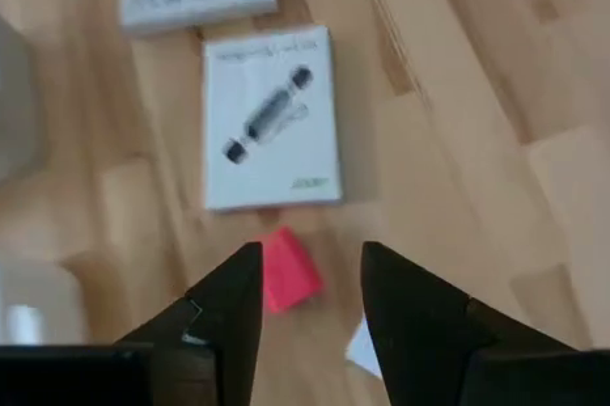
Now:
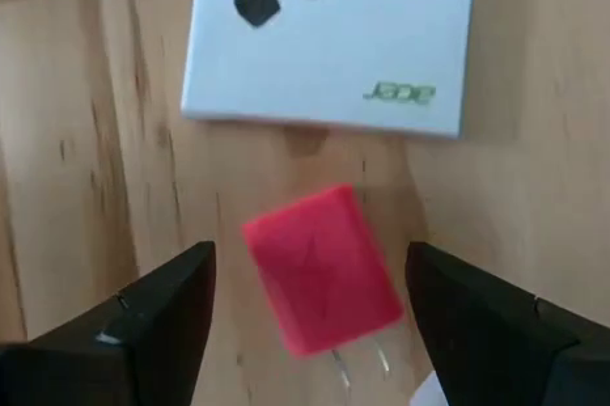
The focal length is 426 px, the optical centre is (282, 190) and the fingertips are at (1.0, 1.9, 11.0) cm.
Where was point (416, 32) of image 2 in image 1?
[312, 153]
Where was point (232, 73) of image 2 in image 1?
[228, 187]
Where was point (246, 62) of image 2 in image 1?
[234, 180]
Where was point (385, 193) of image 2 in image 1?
[314, 235]
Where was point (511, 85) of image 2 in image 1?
[369, 170]
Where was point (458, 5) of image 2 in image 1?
[330, 138]
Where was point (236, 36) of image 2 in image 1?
[228, 169]
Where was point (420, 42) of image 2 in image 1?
[315, 157]
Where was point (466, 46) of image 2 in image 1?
[337, 156]
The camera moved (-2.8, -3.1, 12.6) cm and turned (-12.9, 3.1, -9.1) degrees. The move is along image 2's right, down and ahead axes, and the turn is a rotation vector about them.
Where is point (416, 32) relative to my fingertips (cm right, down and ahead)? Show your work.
In image 1: (312, 153)
Lens distortion: small
With the camera's turn undone = (312, 153) rotated by (12.9, -3.1, 9.1) degrees = (303, 57)
Parallax in x = 303 - 416 = -113 px
Pixels from centre = 303 - 282 = 21 px
Depth = (focal length · move right - pixels from centre · move ahead) / parallax = (426 · (-2.8) - 21 · 12.6) / (-113) = (-1192.8 - 264.6) / (-113) = -1457.4 / (-113) = 12.9 cm
Right of the camera = (x - centre x) · depth / focal length = (416 - 282) · 12.9 / 426 = 4.1 cm
Down from the camera = (y - centre y) · depth / focal length = (32 - 190) · 12.9 / 426 = -4.8 cm
From the fingertips = (right, down, depth) - fingertips = (4.1, -4.8, 12.9) - (1.0, 1.9, 11.0) = (3.1, -6.7, 1.9) cm
Would the fingertips close on that exact spot? no
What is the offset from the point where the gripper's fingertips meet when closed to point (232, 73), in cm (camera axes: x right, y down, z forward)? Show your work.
In image 1: (228, 187)
Lens distortion: small
With the camera's turn undone = (228, 187) rotated by (12.9, -3.1, 9.1) degrees = (211, 78)
Parallax in x = 211 - 232 = -21 px
Pixels from centre = 211 - 282 = -71 px
Depth = (focal length · move right - pixels from centre · move ahead) / parallax = (426 · (-2.8) - (-71) · 12.6) / (-21) = (-1192.8 - (-894.6)) / (-21) = -298.2 / (-21) = 14.2 cm
Right of the camera = (x - centre x) · depth / focal length = (232 - 282) · 14.2 / 426 = -1.7 cm
Down from the camera = (y - centre y) · depth / focal length = (73 - 190) · 14.2 / 426 = -3.9 cm
From the fingertips = (right, down, depth) - fingertips = (-1.7, -3.9, 14.2) - (1.0, 1.9, 11.0) = (-2.7, -5.8, 3.2) cm
Would the fingertips close on that exact spot? no
